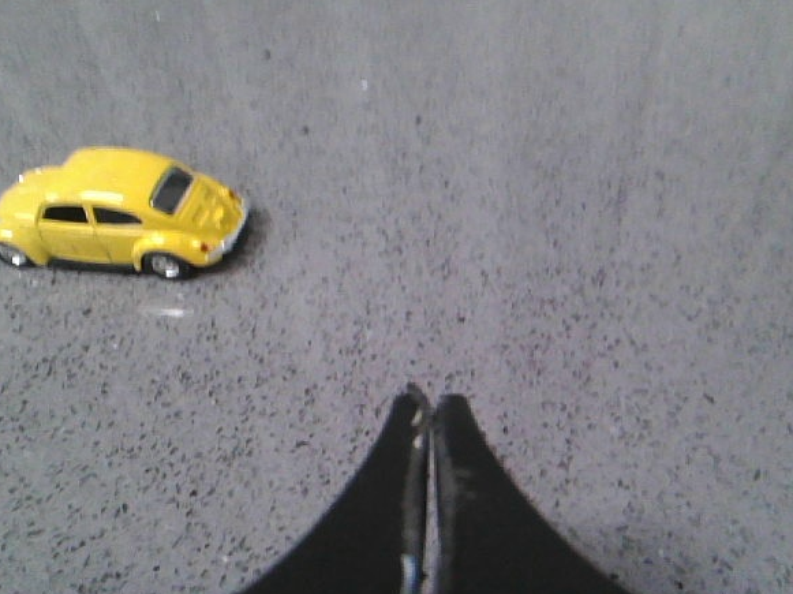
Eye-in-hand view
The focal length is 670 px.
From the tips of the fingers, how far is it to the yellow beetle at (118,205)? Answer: Something like 19.5 cm.
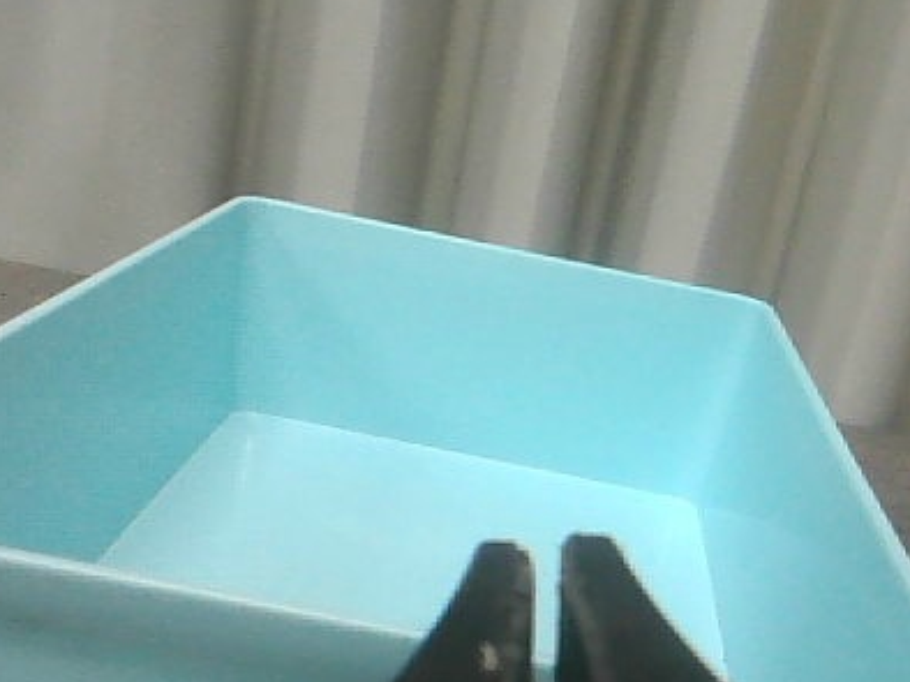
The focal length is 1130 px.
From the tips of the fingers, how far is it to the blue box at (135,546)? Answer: Something like 32.1 cm.
